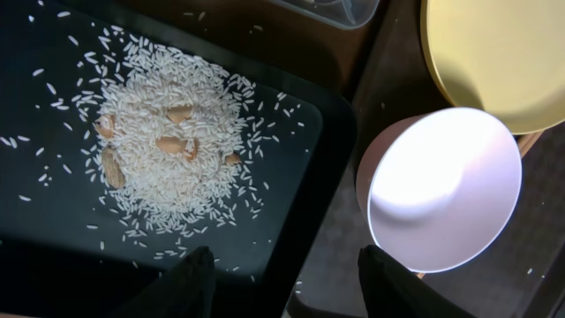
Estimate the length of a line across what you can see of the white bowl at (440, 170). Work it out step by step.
True span ≈ 11.3 cm
Edge pixels: (367, 218), (519, 157)
Apparent span = √((519 - 367)² + (218 - 157)²) = 164 px
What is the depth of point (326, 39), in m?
0.201
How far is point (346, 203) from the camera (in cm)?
23.4
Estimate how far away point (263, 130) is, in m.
0.206
